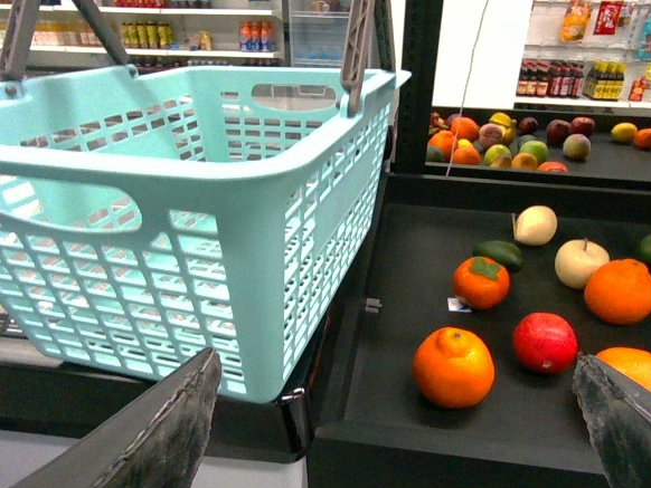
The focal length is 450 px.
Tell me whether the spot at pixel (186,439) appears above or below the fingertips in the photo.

Below

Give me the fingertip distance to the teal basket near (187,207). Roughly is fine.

Approximately 0.15 metres

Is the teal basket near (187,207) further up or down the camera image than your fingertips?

Up

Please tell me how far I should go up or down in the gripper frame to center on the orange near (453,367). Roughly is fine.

Down 0.26 metres

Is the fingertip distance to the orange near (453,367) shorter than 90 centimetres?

Yes

